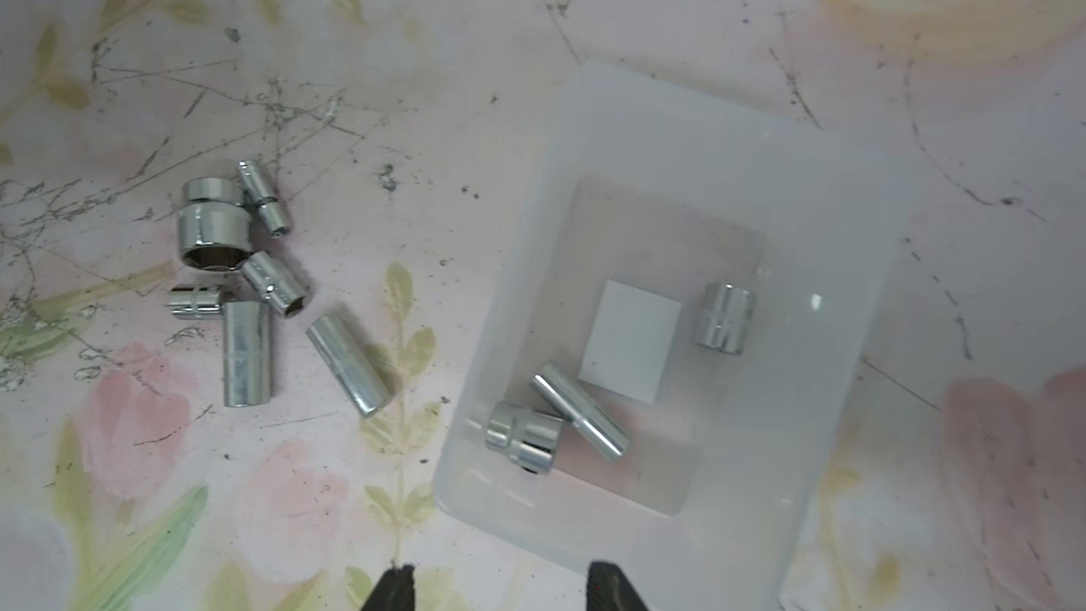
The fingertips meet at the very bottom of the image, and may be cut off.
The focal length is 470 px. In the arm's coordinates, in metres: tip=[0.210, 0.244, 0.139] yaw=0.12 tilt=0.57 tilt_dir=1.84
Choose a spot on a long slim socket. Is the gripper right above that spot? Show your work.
Long slim socket: at (555, 385)
Where the gripper would land: (524, 467)
Error right in the picture ≈ 0.014 m
Error up in the picture ≈ 0.037 m
Picture right, in the arm's axes = (cos(yaw), sin(yaw)) = (cos(0.12), sin(0.12)) = (0.993, 0.120)
Picture up, in the arm's axes = (-sin(yaw), cos(yaw)) = (-0.120, 0.993)
Move = error right * picture right + error up * picture up = 0.014 * (0.993, 0.120) + 0.037 * (-0.120, 0.993) = (0.009, 0.038) m
New position = tip + move = (0.210, 0.244) + (0.009, 0.038) = (0.219, 0.282) m
Length of the move = sqrt(0.009^2 + 0.038^2) = 0.039 m
Lined up (within 0.02 m)? 0.039 >= 0.02, so no
